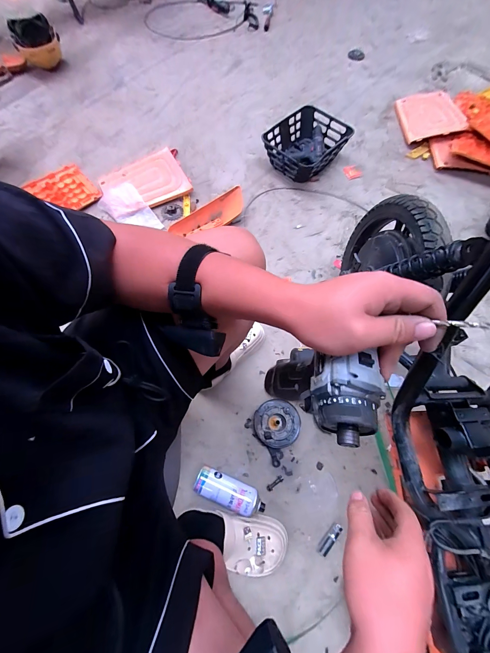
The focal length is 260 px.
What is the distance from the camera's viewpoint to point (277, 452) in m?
0.743

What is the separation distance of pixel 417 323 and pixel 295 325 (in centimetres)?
9.7

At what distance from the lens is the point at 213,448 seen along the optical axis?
75.7 cm

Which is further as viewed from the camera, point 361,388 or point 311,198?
point 311,198

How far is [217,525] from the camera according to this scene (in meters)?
0.613

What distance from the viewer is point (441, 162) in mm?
1228

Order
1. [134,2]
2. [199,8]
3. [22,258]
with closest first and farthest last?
1. [22,258]
2. [134,2]
3. [199,8]

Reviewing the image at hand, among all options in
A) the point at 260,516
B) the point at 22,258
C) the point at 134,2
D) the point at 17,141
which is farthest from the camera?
the point at 134,2

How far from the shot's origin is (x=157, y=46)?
1.515 metres

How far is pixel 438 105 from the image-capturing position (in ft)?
4.521

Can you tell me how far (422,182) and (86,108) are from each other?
5.338 ft

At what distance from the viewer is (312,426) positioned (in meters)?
0.775

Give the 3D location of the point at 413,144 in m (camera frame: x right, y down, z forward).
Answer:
(0.836, -0.903, 1.291)

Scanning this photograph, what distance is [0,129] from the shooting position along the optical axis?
4.029ft

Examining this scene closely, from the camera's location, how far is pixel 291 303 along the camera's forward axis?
0.238 metres

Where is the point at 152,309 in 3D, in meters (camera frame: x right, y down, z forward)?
(-0.114, -0.021, 0.324)

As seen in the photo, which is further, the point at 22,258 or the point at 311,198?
the point at 311,198

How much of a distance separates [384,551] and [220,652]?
0.214m

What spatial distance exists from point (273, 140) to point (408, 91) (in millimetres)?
1006

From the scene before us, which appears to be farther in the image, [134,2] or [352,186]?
[134,2]

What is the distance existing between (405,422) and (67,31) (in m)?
2.596

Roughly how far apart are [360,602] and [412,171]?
1.563 m

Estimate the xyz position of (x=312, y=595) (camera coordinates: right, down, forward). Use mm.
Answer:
(163, 649, 629)
